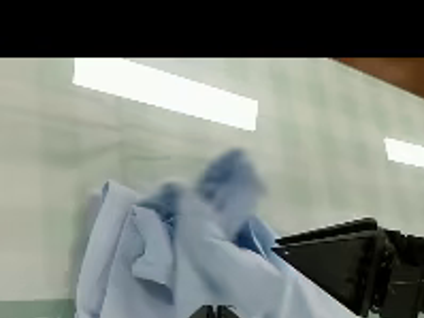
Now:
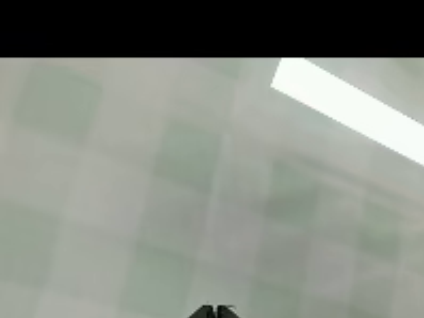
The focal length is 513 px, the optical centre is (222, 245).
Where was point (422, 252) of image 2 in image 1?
[105, 159]
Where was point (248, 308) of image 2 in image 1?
out of view
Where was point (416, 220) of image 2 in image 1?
[93, 135]
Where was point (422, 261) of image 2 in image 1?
[106, 165]
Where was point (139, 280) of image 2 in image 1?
out of view
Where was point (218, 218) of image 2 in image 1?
out of view
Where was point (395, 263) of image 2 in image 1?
[79, 170]
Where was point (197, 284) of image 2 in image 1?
out of view
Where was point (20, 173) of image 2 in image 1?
out of view
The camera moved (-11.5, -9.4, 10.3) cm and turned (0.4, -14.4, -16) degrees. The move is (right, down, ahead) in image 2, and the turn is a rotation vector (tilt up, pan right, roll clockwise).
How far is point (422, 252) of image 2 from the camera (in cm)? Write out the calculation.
Match in image 1: (105, 159)
Lens distortion: small
Corrected for the turn = (105, 159) rotated by (-0.4, 14.4, 16) degrees = (261, 154)
Parallax in x = 261 − 422 = -161 px
Pixels from centre = 261 − 222 = 39 px
Depth = (focal length × move right − pixels from centre × move ahead) ÷ parallax = (513 × (-11.5) − 39 × 10.3) ÷ (-161) = (-5899.5 − 401.7) ÷ (-161) = -6301.2 ÷ (-161) = 39.1 cm
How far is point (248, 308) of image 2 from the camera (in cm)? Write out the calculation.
Match in image 1: out of view, so can't triangulate
Estimated depth ≈ 31.1 cm
